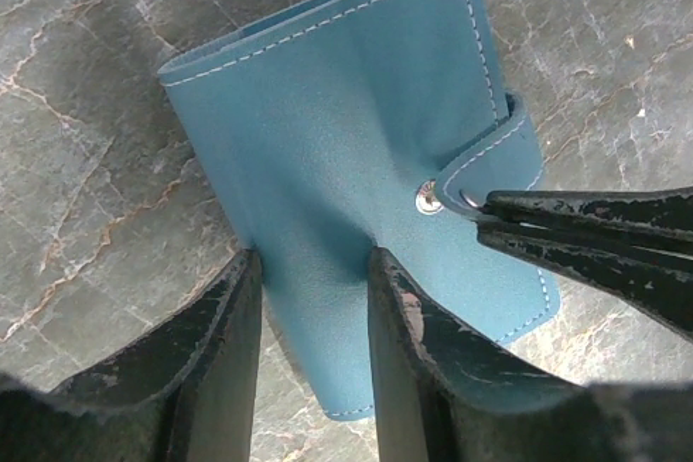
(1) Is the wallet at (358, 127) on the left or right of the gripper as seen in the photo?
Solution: right
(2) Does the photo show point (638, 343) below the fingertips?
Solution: yes
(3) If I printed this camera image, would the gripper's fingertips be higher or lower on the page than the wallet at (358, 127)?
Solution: lower
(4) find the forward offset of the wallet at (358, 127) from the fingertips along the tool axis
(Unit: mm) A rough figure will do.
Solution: 15
